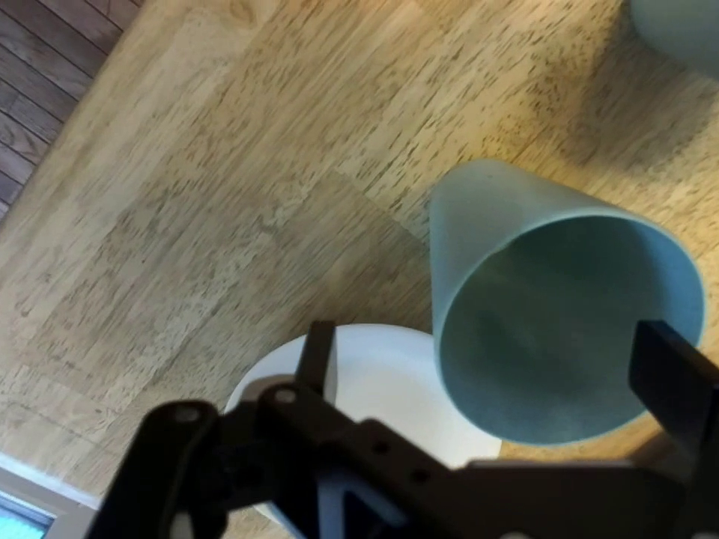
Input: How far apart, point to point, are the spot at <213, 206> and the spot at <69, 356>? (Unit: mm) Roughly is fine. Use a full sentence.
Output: The Euclidean distance from the spot at <213, 206> to the spot at <69, 356> measures 130 millimetres.
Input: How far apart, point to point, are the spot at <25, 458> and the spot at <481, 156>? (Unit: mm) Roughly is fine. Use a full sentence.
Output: The Euclidean distance from the spot at <25, 458> to the spot at <481, 156> measures 335 millimetres.
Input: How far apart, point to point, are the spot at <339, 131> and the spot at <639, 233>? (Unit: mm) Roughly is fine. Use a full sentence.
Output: The Euclidean distance from the spot at <339, 131> to the spot at <639, 233> measures 147 millimetres.
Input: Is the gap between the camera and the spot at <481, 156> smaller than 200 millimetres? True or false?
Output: False
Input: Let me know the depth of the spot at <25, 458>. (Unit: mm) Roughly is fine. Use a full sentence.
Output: The photo places the spot at <25, 458> at a depth of 357 millimetres.
